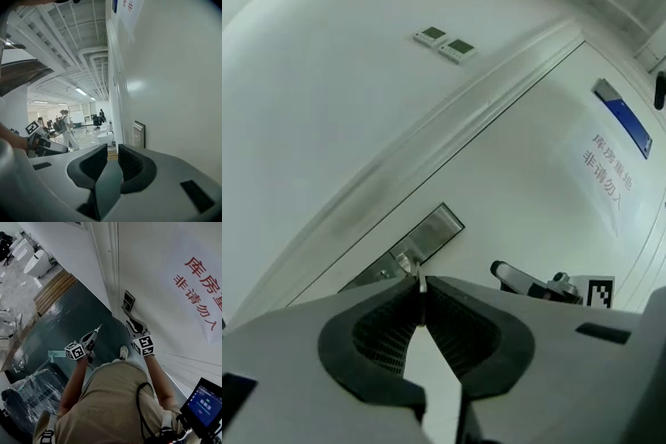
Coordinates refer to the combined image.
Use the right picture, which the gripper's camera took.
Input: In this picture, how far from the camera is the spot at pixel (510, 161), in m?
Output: It's about 0.363 m away.
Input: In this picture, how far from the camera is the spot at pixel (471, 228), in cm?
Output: Approximately 36.7 cm.
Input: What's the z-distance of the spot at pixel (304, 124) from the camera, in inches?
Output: The spot at pixel (304, 124) sits about 13.9 in away.
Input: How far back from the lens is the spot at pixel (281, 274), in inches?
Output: Roughly 13.8 in from the viewpoint.
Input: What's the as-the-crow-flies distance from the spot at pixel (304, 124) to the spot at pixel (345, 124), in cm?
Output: It comes to 15.7 cm.
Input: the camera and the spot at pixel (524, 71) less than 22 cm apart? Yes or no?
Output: No
